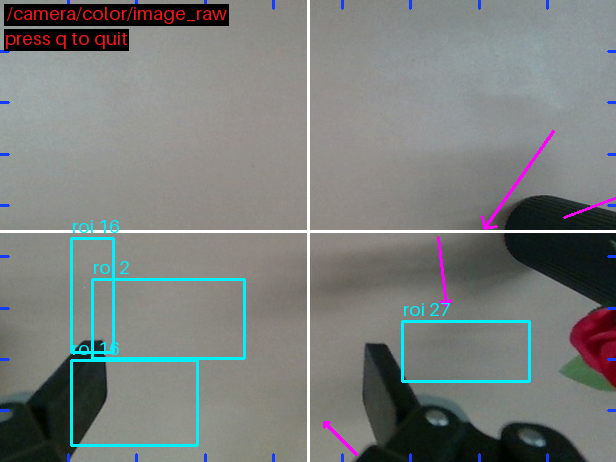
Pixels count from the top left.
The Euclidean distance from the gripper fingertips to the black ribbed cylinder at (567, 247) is 43.7cm.
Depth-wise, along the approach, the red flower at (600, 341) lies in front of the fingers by 7.7cm.
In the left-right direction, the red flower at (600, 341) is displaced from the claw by 20.0cm to the right.
